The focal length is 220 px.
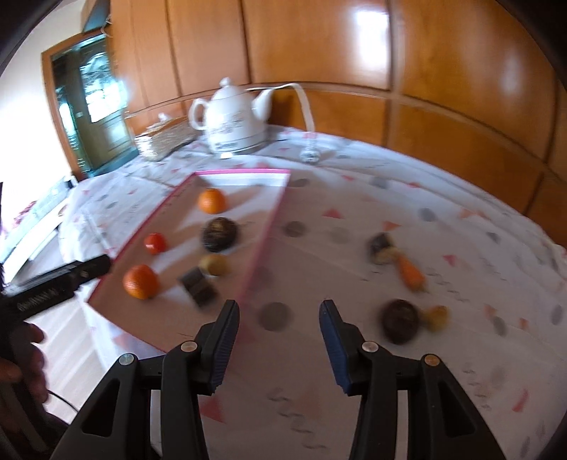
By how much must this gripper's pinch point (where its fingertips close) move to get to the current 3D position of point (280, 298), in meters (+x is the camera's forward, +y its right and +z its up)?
(0.078, 0.001, -0.014)

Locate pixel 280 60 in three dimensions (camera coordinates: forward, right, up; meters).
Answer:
(0.386, 0.006, 0.453)

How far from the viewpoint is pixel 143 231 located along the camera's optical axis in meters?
0.27

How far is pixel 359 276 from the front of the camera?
0.22 m

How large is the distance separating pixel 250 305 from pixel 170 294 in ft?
0.30

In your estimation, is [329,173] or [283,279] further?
[329,173]

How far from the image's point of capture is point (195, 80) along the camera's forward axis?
0.56m

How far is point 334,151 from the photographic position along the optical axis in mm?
443

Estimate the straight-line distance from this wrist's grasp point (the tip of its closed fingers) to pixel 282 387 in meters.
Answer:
0.08

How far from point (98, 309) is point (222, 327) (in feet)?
0.73

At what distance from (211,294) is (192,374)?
0.14 meters

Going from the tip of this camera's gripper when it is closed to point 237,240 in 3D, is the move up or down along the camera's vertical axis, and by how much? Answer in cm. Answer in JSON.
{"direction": "up", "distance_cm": 4.3}

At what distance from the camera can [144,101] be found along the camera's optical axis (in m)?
0.80

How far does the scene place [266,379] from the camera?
0.15m

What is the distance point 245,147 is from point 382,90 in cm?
33.5

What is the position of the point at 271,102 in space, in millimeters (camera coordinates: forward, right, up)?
(487, -17, 381)

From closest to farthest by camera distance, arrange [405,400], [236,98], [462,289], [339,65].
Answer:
1. [405,400]
2. [462,289]
3. [339,65]
4. [236,98]

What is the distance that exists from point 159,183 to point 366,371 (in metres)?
0.51

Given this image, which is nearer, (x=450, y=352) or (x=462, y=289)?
(x=450, y=352)

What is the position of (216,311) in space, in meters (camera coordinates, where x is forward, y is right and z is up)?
(0.197, -0.059, -0.063)

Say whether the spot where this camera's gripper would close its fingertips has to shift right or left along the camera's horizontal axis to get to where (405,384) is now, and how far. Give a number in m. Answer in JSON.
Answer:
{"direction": "right", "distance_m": 0.047}

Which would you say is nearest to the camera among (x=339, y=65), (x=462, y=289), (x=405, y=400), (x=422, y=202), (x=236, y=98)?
(x=405, y=400)

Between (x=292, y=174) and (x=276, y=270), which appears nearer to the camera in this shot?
(x=276, y=270)

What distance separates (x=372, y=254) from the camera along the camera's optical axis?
0.740ft

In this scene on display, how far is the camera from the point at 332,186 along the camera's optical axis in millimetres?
336

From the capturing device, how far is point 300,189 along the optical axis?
339mm

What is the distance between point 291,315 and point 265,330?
2.8 centimetres
